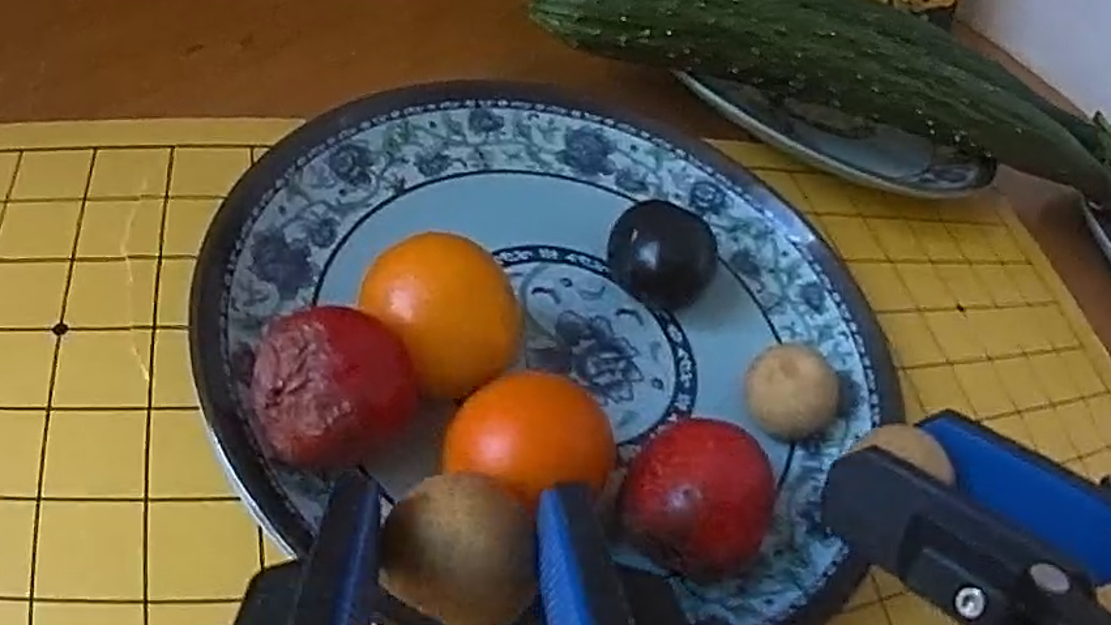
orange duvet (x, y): Not in the image.
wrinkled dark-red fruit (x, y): (332,384)
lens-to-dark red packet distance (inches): No dark red packet visible.
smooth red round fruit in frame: 1.
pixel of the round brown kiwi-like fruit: (460,551)
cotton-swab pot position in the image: Not visible.
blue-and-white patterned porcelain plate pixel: (355,168)
